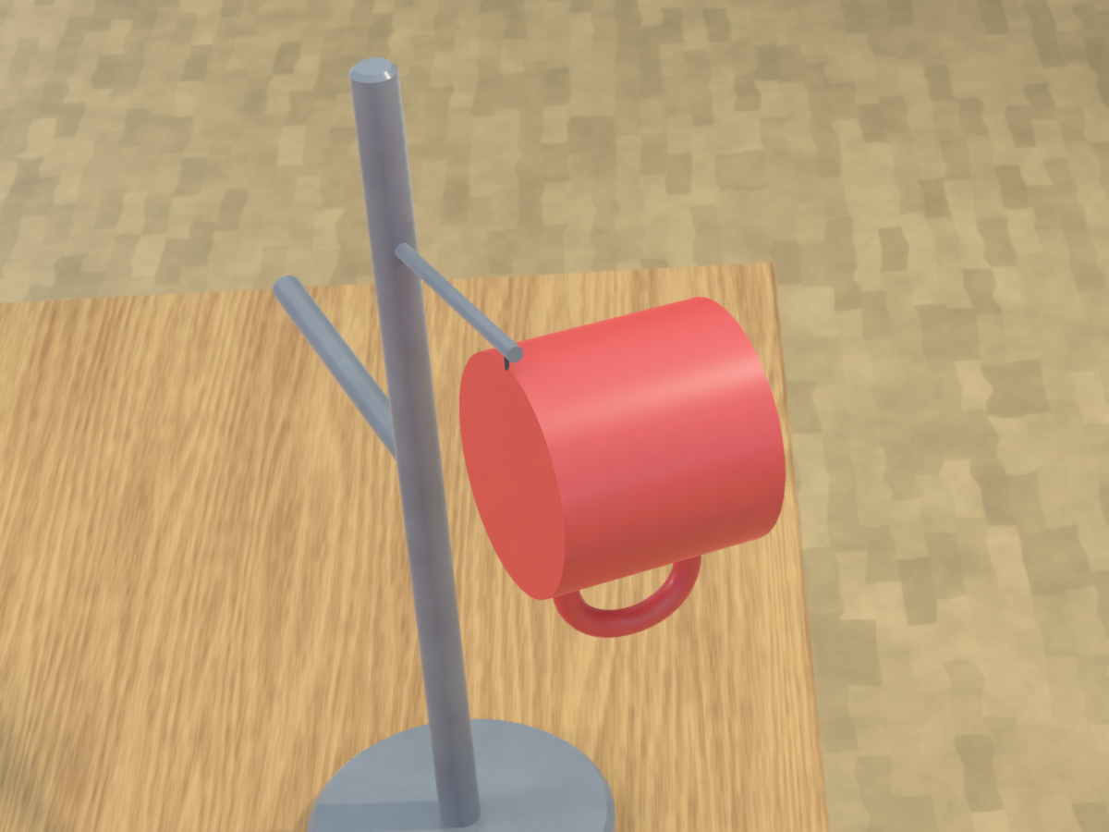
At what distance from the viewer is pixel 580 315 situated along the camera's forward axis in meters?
1.50

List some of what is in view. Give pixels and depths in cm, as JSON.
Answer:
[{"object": "mug", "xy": [622, 456], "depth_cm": 93.5}]

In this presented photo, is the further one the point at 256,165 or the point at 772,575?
the point at 256,165

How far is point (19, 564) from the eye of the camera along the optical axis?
1.36 m

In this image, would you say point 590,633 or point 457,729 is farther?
point 457,729

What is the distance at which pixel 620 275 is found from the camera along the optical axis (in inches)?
60.46

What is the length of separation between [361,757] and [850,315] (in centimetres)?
172.5

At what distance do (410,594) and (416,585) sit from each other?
221 millimetres

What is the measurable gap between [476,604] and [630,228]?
1760mm

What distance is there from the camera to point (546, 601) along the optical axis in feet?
4.28

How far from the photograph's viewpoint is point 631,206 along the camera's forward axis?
3.08m

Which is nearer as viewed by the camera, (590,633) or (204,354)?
(590,633)

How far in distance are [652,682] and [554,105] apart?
2085 mm

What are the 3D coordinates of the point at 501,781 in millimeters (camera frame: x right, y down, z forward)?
(-22, 150, 1183)

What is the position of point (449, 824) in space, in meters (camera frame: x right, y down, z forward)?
(-0.042, 0.165, 1.161)

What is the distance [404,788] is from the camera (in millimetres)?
1184

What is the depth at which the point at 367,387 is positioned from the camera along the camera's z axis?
43.44 inches

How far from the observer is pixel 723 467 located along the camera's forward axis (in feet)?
3.12
